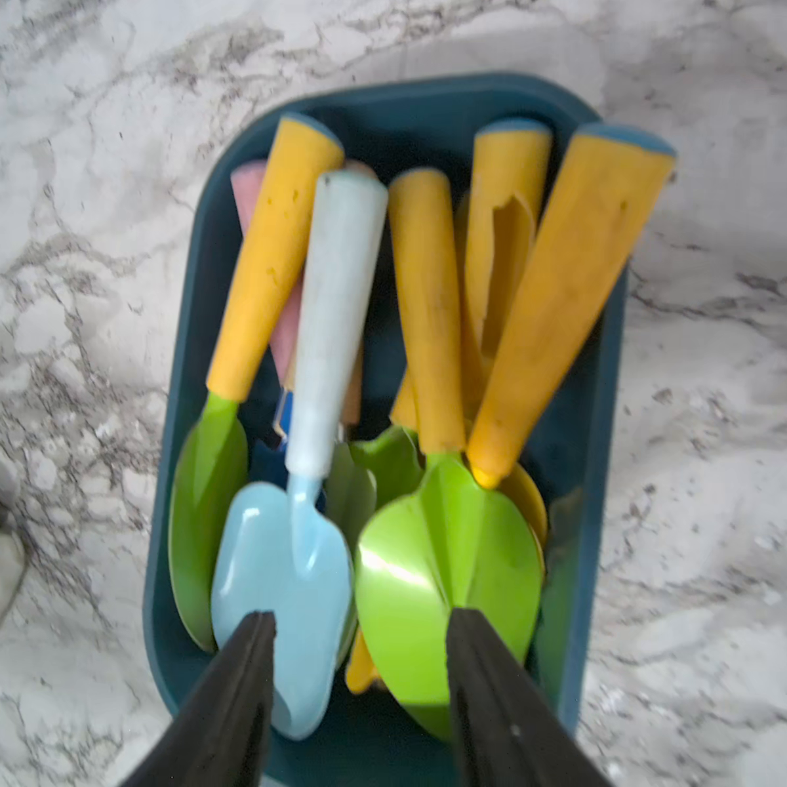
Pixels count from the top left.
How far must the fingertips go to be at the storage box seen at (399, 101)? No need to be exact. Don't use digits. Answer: Seventeen centimetres.
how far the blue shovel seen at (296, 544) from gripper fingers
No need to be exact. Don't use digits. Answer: Eight centimetres.
